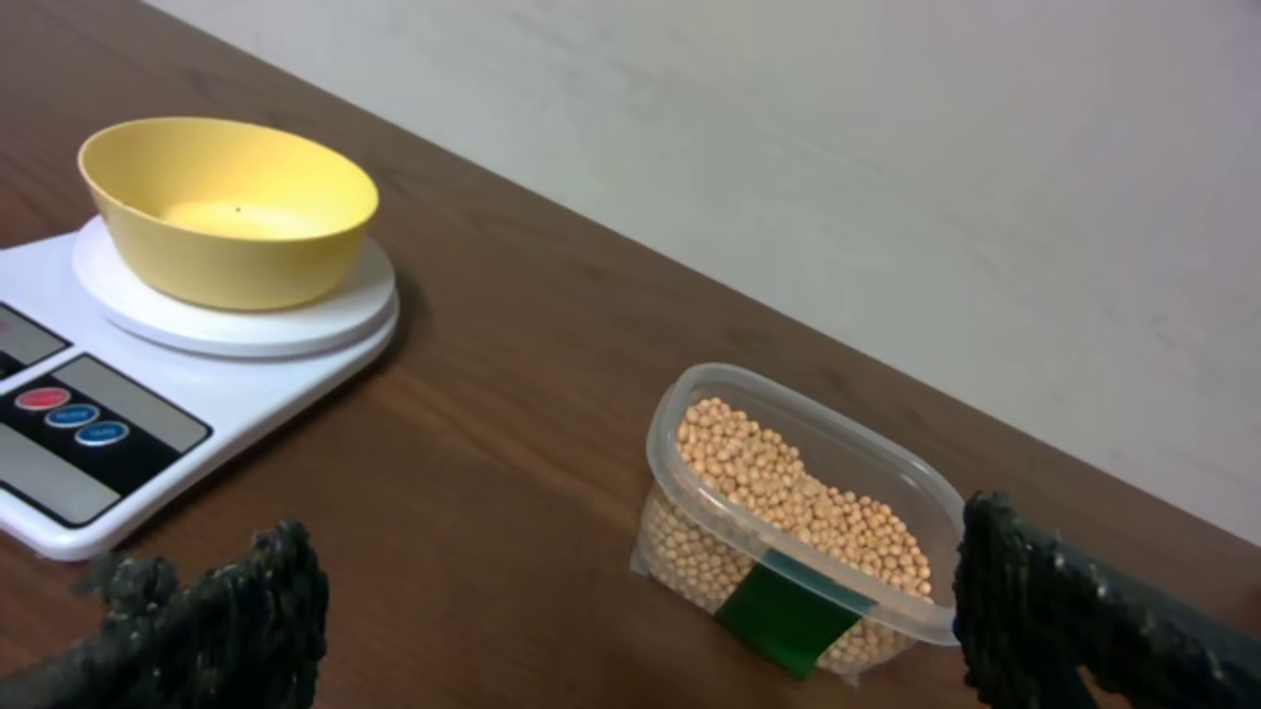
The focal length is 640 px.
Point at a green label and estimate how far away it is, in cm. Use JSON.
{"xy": [785, 621], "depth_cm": 26.7}
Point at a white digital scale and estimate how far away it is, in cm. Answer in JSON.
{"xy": [150, 381], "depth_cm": 26.2}
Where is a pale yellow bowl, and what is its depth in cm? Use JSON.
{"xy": [233, 205], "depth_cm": 33.9}
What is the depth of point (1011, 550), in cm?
7.9
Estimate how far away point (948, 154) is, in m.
0.509
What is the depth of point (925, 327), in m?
0.577
